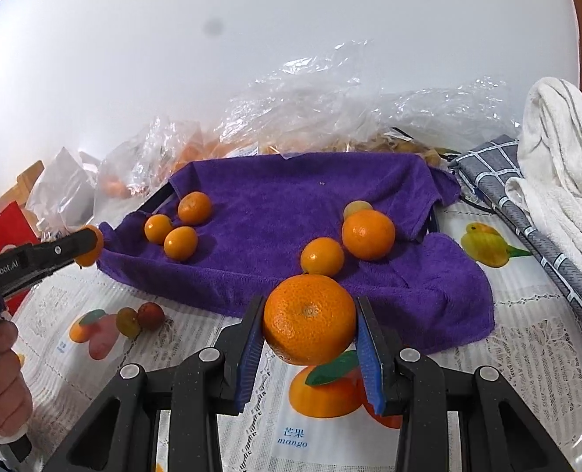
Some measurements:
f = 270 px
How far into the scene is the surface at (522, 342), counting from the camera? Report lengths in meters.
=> 0.123
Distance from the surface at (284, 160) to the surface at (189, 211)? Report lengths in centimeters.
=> 13.4
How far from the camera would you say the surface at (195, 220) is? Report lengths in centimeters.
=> 29.1
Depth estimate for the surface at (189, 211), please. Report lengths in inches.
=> 11.3
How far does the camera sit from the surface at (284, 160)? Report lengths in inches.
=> 13.1
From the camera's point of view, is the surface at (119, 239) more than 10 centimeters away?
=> Yes.
